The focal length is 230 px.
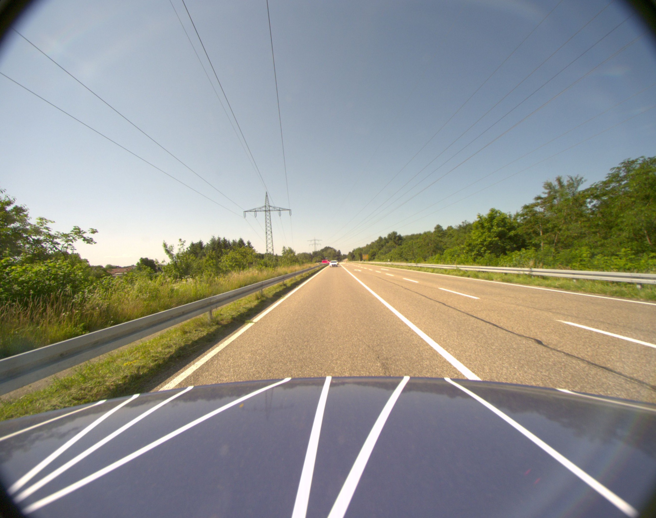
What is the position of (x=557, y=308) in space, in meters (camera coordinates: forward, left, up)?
(6.76, -6.71, -1.38)

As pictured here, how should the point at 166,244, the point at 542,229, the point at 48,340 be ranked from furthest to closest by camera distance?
the point at 166,244 > the point at 542,229 > the point at 48,340

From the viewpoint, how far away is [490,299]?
8339mm

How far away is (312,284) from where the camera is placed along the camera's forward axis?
634 inches

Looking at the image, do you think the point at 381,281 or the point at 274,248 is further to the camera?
the point at 274,248

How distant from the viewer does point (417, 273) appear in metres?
22.1

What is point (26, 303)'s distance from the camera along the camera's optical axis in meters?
6.69

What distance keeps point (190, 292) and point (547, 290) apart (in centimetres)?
1593

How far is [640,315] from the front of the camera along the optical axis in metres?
5.79

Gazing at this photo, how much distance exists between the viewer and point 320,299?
9.77m

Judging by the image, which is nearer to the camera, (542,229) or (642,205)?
(642,205)

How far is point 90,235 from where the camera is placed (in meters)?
10.7

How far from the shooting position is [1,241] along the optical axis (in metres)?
8.86

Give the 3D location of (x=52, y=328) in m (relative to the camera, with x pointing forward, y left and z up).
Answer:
(5.62, 6.76, -1.62)

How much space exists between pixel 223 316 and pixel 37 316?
442 cm

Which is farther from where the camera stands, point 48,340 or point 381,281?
point 381,281

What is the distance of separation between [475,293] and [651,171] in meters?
14.8

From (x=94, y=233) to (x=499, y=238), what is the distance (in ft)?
98.5

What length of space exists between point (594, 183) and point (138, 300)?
91.2ft

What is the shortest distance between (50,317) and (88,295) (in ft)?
10.5

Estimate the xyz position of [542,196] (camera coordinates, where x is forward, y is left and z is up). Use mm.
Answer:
(20329, -18800, 5708)

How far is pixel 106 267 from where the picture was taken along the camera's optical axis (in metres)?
78.3

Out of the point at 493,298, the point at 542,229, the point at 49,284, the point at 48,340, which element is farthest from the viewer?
the point at 542,229
